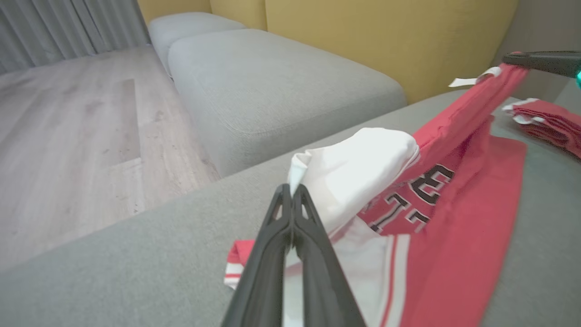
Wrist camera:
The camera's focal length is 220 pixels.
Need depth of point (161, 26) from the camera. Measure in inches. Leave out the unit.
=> 60.7
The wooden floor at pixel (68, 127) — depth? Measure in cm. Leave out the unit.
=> 119.4
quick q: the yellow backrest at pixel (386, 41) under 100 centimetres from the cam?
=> Yes.
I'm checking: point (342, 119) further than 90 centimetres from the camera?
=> No.
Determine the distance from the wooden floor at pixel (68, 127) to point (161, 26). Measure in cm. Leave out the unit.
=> 93.0
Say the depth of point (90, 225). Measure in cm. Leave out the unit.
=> 70.4
